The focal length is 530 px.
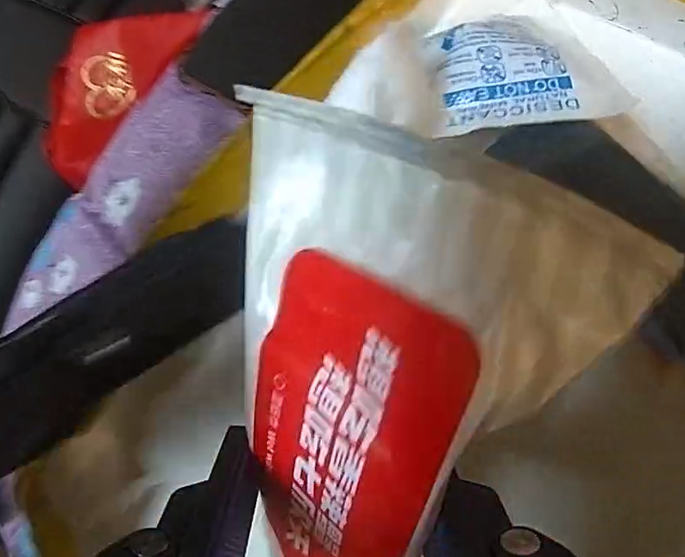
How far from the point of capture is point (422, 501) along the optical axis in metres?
0.08

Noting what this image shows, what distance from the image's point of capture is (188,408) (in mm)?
183

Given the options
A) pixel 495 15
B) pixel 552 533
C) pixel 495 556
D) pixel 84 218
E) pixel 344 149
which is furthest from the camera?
pixel 84 218

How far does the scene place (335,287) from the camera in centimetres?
8.8

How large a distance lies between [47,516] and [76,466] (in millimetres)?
26

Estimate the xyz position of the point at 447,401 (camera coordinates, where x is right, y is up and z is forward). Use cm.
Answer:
(1.5, -1.7, 7.4)

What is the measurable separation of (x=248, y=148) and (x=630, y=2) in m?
0.14

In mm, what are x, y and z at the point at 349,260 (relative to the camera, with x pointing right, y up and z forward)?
(1, 3, 86)

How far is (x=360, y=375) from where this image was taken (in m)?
0.08

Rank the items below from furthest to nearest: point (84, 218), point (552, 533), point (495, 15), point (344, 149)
point (84, 218) > point (495, 15) > point (552, 533) > point (344, 149)

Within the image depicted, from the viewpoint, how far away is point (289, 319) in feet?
0.31

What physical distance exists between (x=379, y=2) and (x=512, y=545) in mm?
175

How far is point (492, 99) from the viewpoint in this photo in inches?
5.16

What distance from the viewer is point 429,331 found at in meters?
0.07

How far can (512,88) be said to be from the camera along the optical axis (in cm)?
13.0

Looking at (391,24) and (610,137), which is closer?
(610,137)

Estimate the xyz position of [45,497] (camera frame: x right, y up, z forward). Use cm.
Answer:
(-12.2, -8.9, 18.0)

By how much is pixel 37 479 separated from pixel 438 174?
201mm

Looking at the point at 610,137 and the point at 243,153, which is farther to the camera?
the point at 243,153

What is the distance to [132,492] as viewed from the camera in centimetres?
18.2

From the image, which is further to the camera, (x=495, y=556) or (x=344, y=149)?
(x=344, y=149)

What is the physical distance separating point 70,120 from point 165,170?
670 mm

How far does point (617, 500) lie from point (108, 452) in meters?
0.18
